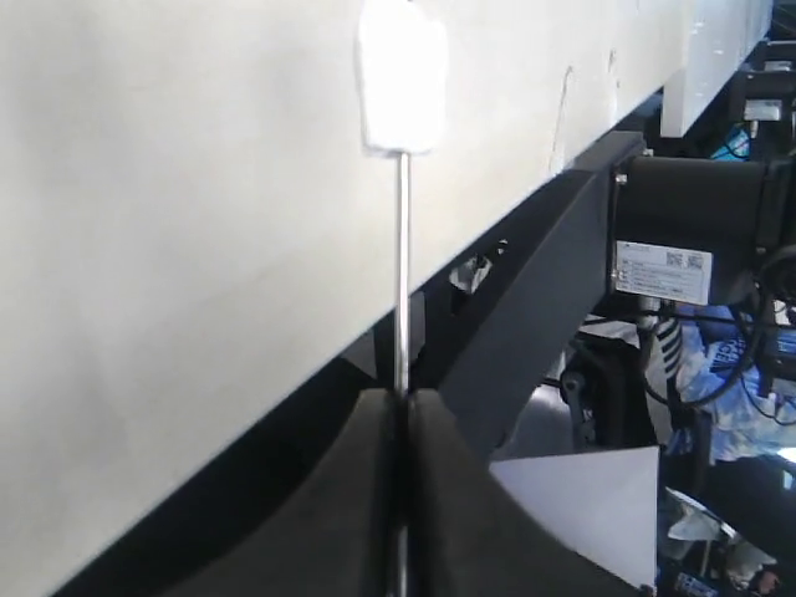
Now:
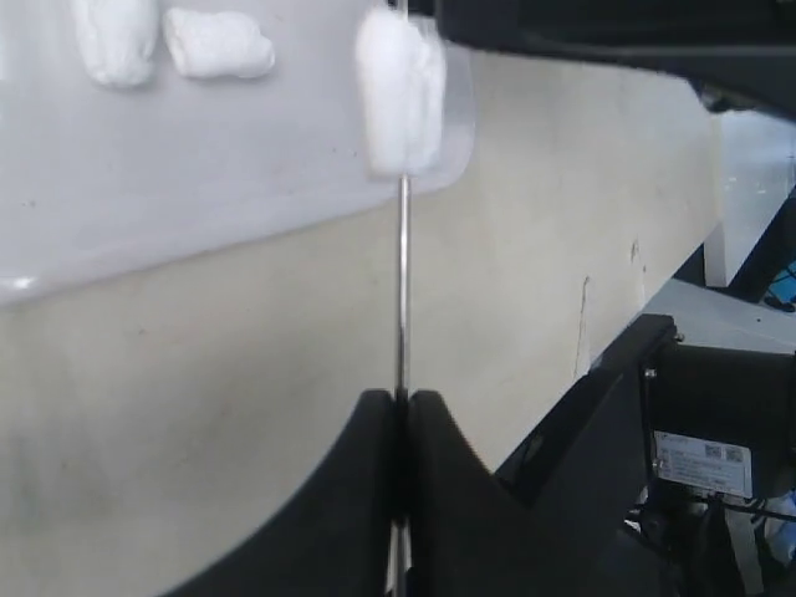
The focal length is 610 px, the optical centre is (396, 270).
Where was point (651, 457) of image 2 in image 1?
[611, 267]
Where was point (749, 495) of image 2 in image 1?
[704, 302]
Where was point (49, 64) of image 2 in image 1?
out of view
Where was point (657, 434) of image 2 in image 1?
[619, 244]
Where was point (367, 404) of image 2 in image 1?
on the gripper
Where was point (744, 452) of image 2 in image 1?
[706, 257]
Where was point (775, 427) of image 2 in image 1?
[742, 228]
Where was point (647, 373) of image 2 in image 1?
[618, 179]
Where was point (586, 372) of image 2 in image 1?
[559, 170]
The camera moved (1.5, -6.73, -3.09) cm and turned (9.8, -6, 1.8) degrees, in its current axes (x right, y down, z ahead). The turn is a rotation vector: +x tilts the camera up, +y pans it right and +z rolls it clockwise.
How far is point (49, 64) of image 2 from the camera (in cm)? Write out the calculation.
Same point in image 1: out of view, so can't triangulate
Estimated depth: about 14.7 cm
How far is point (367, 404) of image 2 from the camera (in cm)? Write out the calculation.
Same point in image 1: it moves with the camera, so can't triangulate
Estimated depth: about 10.8 cm
